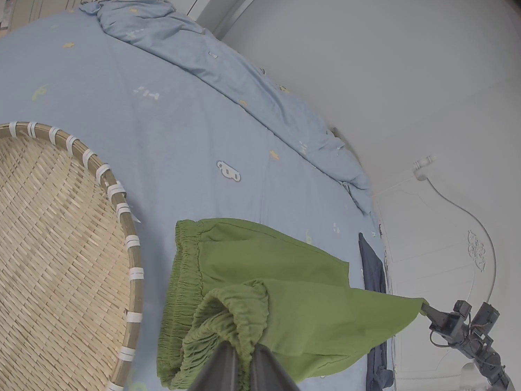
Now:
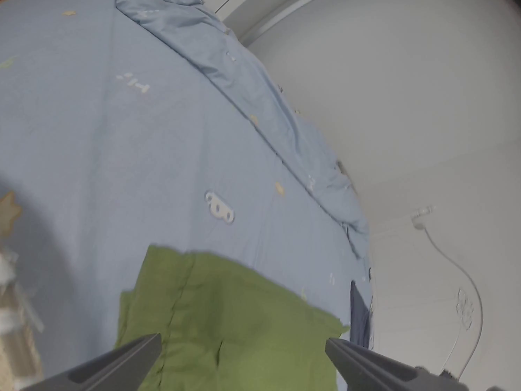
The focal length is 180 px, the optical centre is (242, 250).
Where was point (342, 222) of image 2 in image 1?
[342, 180]
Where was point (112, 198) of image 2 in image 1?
[157, 170]
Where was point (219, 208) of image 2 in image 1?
[228, 171]
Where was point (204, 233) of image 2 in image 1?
[221, 188]
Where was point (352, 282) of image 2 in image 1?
[360, 234]
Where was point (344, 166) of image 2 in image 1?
[340, 130]
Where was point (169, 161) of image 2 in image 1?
[187, 144]
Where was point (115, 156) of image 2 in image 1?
[152, 144]
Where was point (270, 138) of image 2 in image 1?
[259, 116]
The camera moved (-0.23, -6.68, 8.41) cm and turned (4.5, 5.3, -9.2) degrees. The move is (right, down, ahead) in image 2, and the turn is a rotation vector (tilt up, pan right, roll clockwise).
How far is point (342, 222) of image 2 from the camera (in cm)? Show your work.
Same point in image 1: (342, 180)
Lens distortion: too large to triangulate
Depth ≈ 69.7 cm
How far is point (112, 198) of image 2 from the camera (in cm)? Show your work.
Same point in image 1: (157, 170)
Lens distortion: too large to triangulate
Depth ≈ 14.0 cm
